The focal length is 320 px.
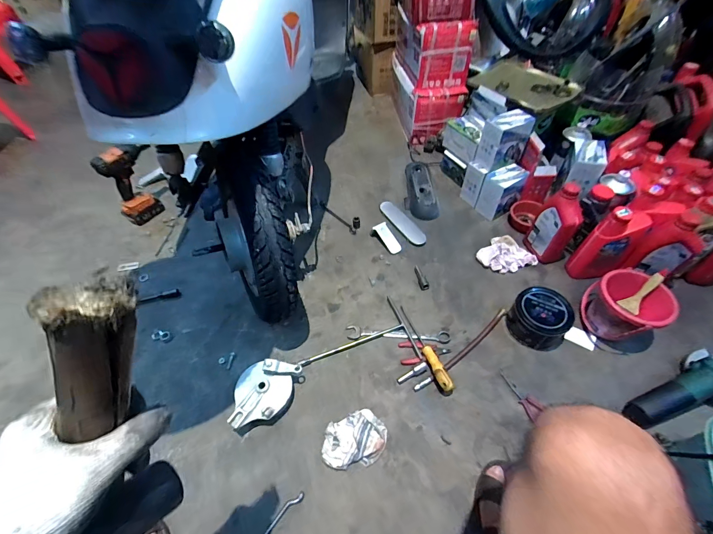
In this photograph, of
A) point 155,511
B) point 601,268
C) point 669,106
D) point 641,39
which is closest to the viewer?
point 155,511

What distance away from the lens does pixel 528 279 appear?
979 millimetres

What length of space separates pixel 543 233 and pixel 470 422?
60.0cm

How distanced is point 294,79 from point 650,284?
966 mm

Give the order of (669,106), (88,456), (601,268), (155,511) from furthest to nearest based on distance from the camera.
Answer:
1. (669,106)
2. (601,268)
3. (155,511)
4. (88,456)

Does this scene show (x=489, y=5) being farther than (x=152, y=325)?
Yes

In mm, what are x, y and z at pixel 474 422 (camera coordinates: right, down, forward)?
(260, 343, 713)

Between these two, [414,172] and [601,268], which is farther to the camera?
[414,172]

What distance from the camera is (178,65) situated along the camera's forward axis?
1.496 feet

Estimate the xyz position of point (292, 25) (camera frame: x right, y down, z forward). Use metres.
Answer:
(-0.123, -0.463, 0.620)

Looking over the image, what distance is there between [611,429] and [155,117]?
2.155ft

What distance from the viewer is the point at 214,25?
0.423m

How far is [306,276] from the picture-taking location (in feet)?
3.243

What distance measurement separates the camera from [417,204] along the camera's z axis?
3.751 feet

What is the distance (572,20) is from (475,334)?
139.5cm

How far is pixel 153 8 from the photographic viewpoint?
17.30 inches

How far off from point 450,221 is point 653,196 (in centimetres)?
54.0

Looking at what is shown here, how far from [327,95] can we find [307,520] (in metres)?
1.346

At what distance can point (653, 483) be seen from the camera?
234 millimetres

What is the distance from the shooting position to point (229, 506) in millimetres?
631

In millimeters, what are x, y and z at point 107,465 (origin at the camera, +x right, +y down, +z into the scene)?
(-158, 126, 205)

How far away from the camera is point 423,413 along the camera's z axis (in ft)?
2.396

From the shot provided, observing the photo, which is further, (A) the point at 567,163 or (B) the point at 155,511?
(A) the point at 567,163
